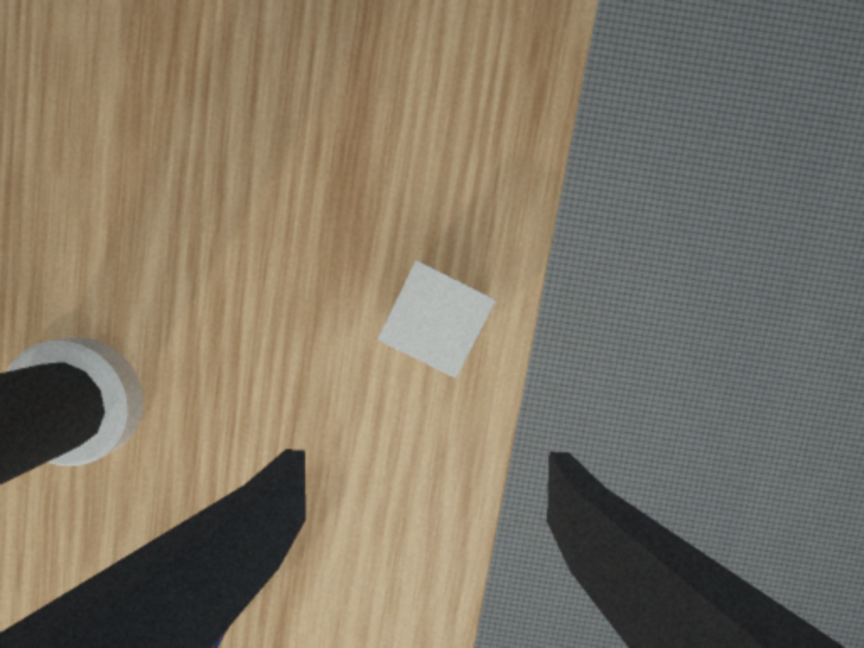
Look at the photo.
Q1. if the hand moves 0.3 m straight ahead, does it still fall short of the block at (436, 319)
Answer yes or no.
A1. No.

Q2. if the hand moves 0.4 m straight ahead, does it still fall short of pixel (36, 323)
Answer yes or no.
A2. No.

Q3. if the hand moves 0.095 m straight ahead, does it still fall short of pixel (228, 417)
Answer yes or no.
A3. Yes.

